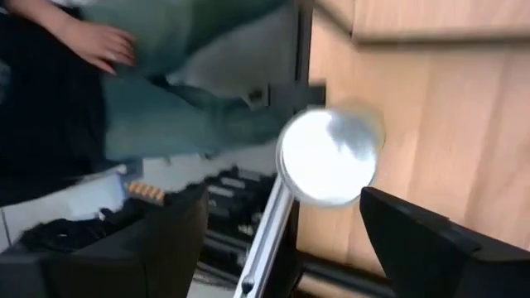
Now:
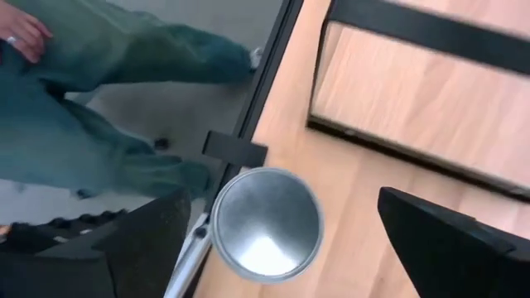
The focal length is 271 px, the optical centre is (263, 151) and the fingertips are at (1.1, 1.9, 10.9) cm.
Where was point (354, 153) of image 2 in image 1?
[421, 56]
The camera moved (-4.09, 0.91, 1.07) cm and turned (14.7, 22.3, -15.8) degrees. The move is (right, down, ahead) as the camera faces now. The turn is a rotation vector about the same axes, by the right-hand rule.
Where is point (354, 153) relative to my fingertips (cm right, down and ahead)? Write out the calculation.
Match in image 1: (421, 56)
Lens distortion: small
Without the rotation = (421, 56) rotated by (-14.7, -22.3, 15.8) degrees = (306, 162)
Shift in x = 306 - 354 = -48 px
Pixels from centre = 306 - 263 = 43 px
Depth = (focal length * move right - pixels from centre * move ahead) / shift = (271 * (-4.09) - 43 * 1.07) / (-48) = (-1108.39 - 46.01) / (-48) = -1154.4 / (-48) = 24.1 cm
Right of the camera = (x - centre x) * depth / focal length = (354 - 263) * 24.1 / 271 = 8.1 cm
Down from the camera = (y - centre y) * depth / focal length = (153 - 151) * 24.1 / 271 = 0.2 cm
Offset = (right, down, depth) - fingertips = (8.1, 0.2, 24.1) - (1.1, 1.9, 10.9) = (7.0, -1.7, 13.2) cm
Between the fingers? no
